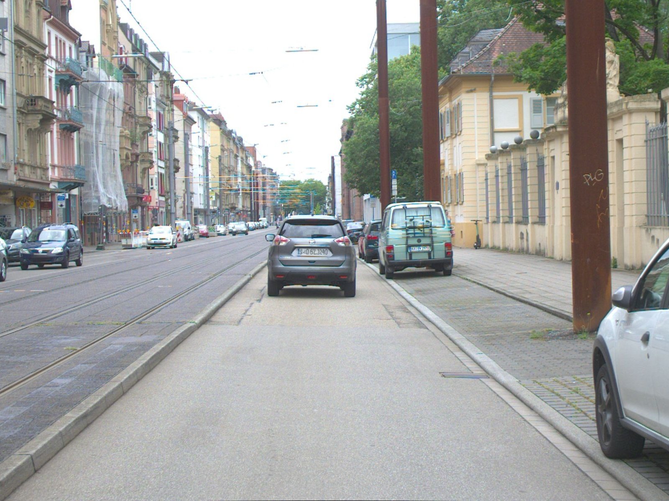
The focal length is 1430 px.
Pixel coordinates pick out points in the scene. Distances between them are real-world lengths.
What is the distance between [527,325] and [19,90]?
200 ft

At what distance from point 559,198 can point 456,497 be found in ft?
121

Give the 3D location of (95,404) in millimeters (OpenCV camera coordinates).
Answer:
(-1847, 1183, 11043)

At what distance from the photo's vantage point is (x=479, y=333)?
19.7 meters

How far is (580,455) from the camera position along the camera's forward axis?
9.83m

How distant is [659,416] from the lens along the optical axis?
8104 mm

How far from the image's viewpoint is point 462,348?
59.7ft

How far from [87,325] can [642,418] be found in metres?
12.3

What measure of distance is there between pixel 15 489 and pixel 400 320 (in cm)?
1509

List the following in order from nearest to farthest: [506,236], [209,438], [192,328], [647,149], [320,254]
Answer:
[209,438]
[192,328]
[320,254]
[647,149]
[506,236]

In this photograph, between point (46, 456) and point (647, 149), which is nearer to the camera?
point (46, 456)

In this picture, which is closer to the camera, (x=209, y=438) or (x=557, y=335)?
(x=209, y=438)

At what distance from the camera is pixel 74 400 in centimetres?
1139

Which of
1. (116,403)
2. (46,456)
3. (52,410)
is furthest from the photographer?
(116,403)

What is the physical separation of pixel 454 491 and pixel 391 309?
16.9m

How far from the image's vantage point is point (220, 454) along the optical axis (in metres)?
9.55

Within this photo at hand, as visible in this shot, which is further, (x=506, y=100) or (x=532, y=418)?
(x=506, y=100)

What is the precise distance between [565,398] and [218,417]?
10.8 ft

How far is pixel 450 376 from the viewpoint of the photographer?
49.9 feet

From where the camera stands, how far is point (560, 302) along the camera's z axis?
938 inches

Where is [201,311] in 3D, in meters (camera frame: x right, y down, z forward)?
(-2.10, 0.95, 22.59)

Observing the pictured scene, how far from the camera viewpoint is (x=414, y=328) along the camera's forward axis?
838 inches

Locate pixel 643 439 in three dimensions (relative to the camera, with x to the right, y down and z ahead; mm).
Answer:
(1948, 1187, 9063)
